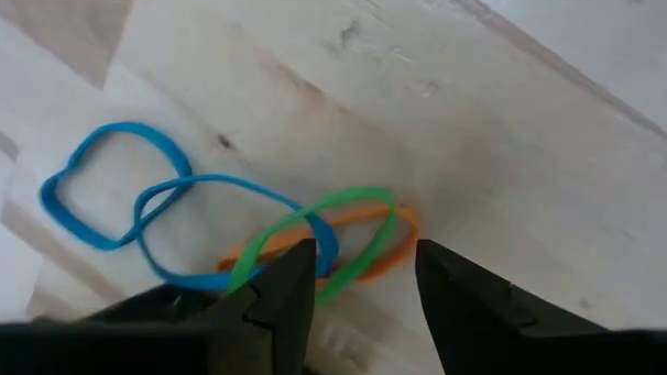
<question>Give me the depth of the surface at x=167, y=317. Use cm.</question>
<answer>About 11.9 cm.</answer>
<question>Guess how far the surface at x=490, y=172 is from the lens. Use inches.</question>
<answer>About 4.2 in.</answer>
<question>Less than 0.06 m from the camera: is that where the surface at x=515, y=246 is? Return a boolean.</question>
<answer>False</answer>
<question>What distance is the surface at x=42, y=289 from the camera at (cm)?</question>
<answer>About 16.8 cm.</answer>
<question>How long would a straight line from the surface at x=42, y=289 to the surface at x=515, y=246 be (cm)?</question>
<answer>About 20.6 cm.</answer>
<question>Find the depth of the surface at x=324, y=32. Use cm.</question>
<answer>About 10.6 cm.</answer>
